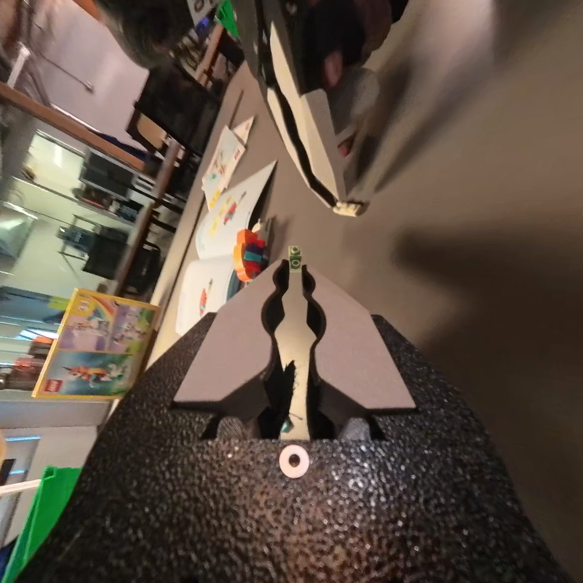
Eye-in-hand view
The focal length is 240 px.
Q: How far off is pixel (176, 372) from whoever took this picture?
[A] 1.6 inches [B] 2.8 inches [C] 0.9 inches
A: [B] 2.8 inches
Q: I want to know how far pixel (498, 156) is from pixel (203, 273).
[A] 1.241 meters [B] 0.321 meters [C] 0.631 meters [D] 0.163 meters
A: [B] 0.321 meters
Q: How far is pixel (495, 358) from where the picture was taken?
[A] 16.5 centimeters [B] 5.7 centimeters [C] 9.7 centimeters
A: [C] 9.7 centimeters
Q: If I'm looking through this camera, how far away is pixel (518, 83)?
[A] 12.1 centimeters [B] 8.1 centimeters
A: [A] 12.1 centimeters
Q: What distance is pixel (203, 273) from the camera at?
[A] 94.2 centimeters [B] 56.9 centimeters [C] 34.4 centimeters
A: [C] 34.4 centimeters
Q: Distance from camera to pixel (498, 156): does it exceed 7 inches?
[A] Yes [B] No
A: [B] No
